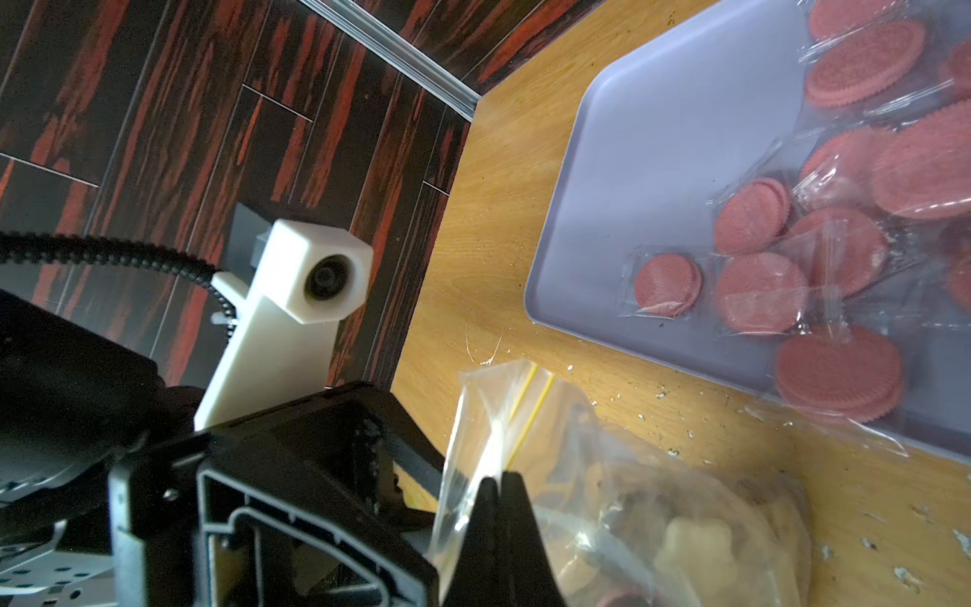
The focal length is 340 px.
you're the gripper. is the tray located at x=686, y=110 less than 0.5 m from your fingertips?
yes
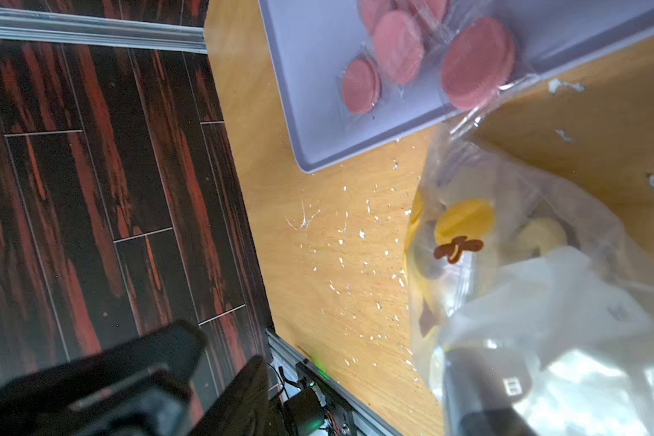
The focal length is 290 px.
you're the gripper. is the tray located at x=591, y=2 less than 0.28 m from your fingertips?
yes
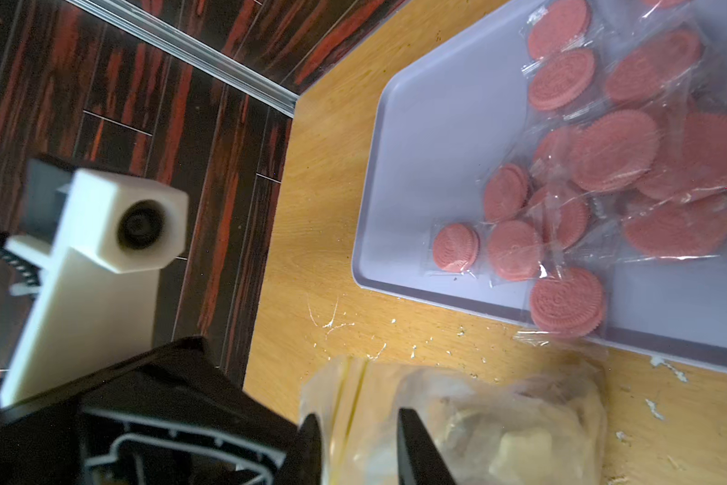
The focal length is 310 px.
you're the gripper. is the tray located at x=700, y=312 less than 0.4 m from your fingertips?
yes
